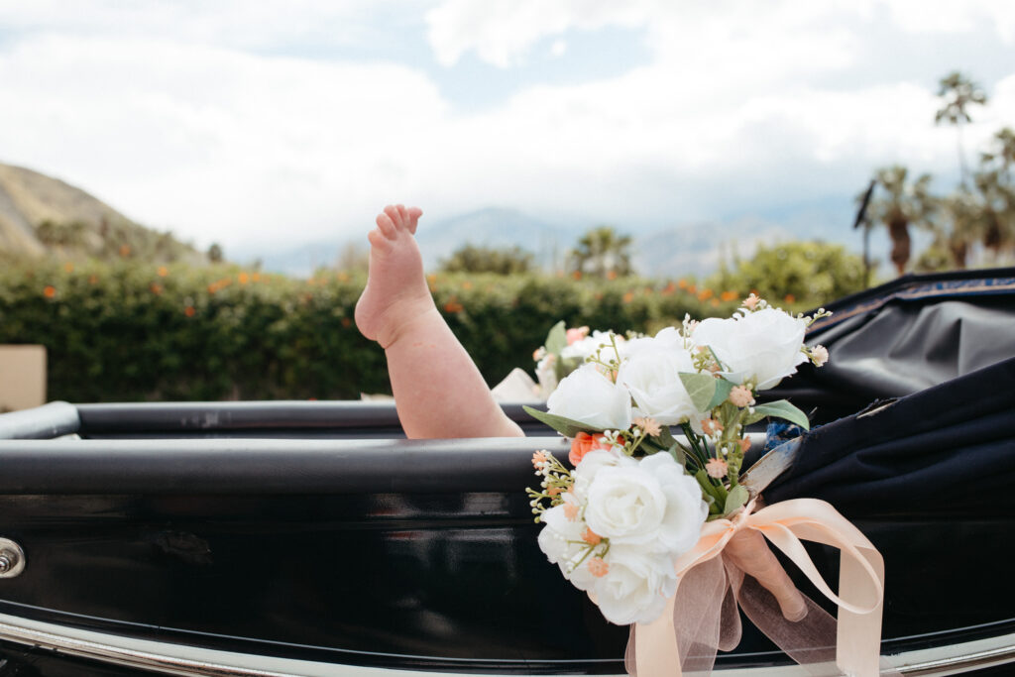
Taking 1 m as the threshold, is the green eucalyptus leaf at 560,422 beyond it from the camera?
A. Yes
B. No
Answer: B
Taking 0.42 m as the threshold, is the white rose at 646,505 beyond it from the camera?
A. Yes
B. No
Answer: A
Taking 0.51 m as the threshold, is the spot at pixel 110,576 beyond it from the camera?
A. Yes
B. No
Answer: A
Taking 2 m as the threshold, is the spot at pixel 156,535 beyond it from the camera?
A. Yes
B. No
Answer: B
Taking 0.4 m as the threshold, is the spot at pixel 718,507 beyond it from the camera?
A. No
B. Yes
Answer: B
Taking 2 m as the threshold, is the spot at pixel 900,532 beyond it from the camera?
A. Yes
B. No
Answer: B
